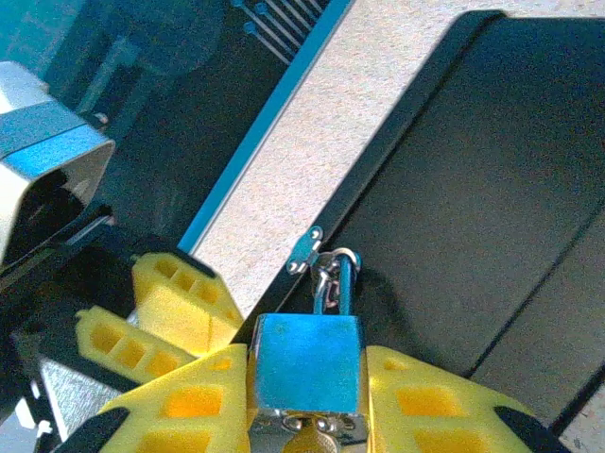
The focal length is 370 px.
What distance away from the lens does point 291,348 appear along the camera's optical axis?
9.0cm

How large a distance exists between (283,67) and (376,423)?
0.708m

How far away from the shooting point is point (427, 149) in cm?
13.1

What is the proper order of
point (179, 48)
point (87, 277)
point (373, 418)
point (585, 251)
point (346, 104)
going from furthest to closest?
point (179, 48), point (346, 104), point (87, 277), point (585, 251), point (373, 418)

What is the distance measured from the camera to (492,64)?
0.127 metres

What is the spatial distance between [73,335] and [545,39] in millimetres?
185

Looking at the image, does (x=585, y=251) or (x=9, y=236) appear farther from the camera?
(x=9, y=236)

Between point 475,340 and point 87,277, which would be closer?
point 475,340

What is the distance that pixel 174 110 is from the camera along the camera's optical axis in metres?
0.623

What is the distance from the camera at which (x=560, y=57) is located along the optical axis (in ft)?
0.366

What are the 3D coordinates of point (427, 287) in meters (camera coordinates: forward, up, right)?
(0.113, -0.017, 0.038)

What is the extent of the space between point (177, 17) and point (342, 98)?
0.299m

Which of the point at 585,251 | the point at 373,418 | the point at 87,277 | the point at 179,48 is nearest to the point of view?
the point at 373,418

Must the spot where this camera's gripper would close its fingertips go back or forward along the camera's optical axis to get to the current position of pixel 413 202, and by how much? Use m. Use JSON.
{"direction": "forward", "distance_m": 0.034}

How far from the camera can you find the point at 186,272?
0.177m

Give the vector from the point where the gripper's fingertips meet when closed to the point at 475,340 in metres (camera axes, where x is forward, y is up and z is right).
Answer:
(0.005, 0.005, 0.044)

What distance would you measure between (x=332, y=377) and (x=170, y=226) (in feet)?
2.199

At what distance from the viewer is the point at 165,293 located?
0.165 m

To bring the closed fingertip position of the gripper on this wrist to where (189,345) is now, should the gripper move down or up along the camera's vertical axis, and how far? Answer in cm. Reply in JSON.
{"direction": "down", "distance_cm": 2.1}

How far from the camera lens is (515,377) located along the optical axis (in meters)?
0.088

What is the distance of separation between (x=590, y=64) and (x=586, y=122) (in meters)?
0.019

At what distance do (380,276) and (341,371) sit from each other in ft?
0.153

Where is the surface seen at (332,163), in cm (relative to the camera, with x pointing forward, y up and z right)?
(46.3, 8.3, 3.5)

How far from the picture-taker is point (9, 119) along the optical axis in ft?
0.348

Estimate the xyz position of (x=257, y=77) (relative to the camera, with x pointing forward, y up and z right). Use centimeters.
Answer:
(66.8, 27.7, -8.4)

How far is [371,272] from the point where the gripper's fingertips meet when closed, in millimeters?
45

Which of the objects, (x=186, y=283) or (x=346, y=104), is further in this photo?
(x=346, y=104)
